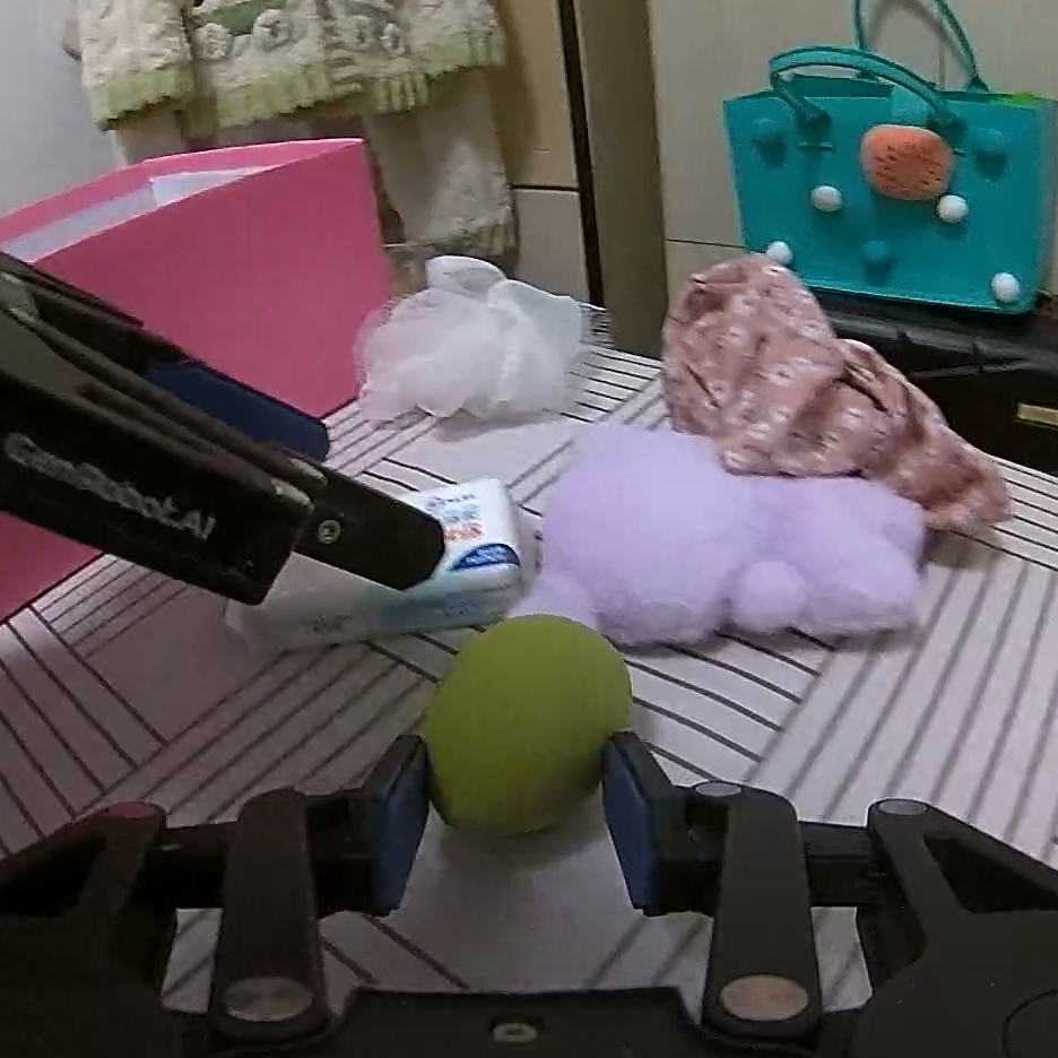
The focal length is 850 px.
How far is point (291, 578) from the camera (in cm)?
21.9
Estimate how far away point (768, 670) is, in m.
0.200
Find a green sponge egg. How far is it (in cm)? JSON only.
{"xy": [525, 716], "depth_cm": 14.2}
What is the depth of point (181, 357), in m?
0.197
